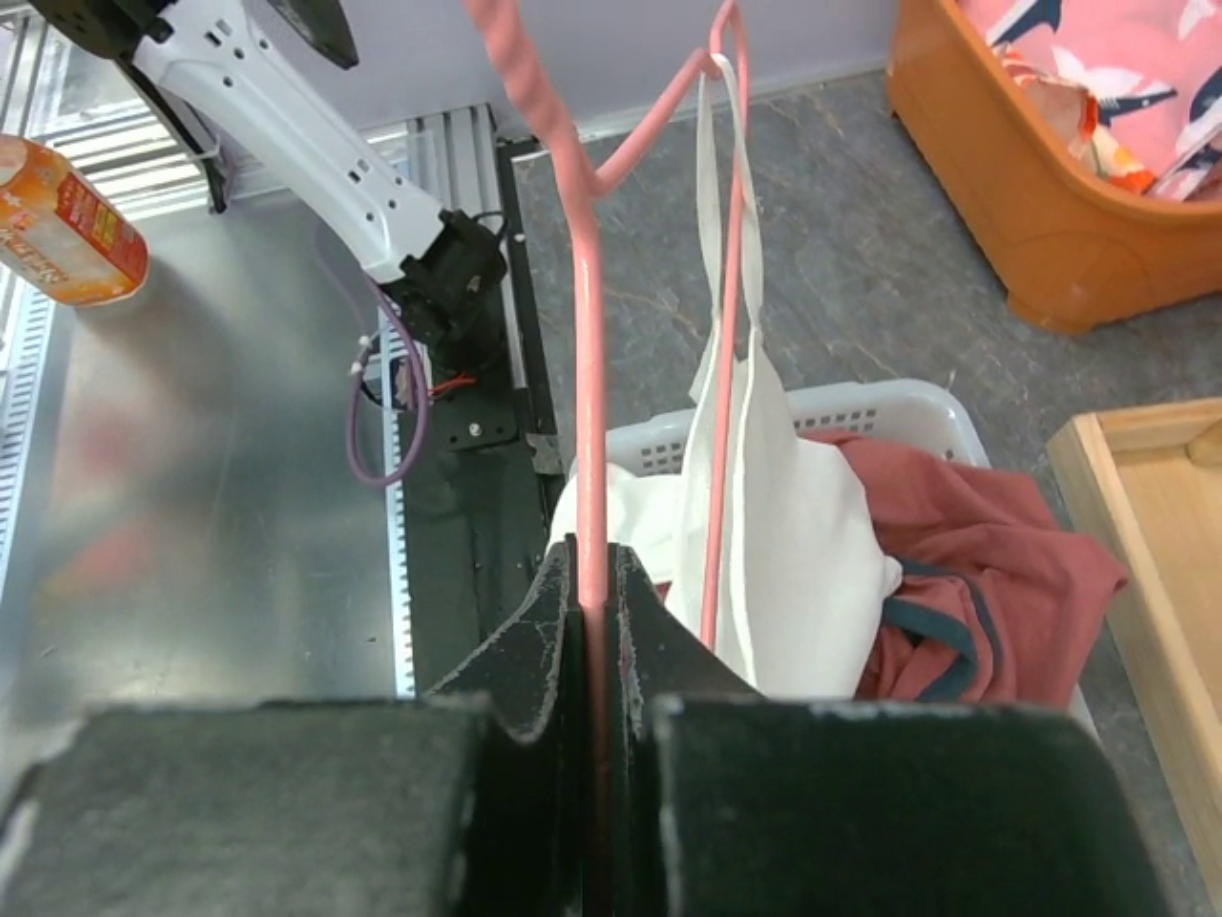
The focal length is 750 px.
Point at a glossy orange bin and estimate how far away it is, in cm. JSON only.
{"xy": [1083, 253], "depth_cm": 52.0}
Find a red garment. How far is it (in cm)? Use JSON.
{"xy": [982, 524], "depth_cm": 42.5}
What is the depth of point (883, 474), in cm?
46.7
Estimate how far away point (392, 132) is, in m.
0.802
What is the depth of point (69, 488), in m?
0.663
